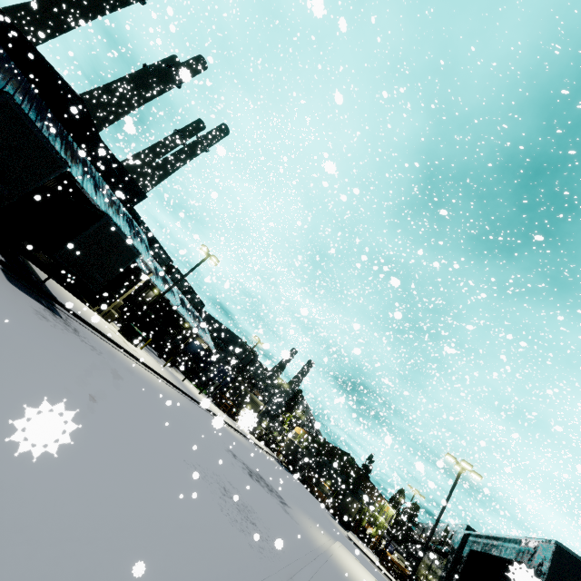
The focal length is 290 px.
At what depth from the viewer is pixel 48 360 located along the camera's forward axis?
8.12 metres

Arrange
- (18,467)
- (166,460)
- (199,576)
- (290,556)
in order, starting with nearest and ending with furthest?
(18,467), (199,576), (166,460), (290,556)

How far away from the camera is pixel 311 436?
64750 millimetres

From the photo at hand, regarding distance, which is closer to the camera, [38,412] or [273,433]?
[38,412]

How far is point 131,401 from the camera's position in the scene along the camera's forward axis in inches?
440

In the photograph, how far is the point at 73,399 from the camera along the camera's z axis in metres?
7.34

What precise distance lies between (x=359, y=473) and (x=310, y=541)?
50.5 meters

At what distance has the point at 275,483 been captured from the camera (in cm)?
2480

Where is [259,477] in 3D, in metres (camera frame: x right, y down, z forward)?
(-2.19, 13.12, 20.33)

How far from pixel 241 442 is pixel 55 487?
29569 mm

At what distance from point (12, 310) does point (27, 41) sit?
21747mm

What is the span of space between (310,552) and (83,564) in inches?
540

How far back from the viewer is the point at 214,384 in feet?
164

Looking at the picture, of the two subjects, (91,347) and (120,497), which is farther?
(91,347)

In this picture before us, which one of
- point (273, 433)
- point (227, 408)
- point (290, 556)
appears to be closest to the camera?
point (290, 556)

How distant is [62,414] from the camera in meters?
6.28

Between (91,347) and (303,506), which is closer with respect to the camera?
(91,347)

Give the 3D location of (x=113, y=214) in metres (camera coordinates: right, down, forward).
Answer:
(-14.34, -6.12, 23.47)

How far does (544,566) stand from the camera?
6.73 metres

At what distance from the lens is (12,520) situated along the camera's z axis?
3.37 m

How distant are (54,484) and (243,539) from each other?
21.2 feet

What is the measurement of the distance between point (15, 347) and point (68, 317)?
8.81 metres

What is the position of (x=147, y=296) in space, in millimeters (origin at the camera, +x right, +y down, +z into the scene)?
(-20226, 835, 41094)
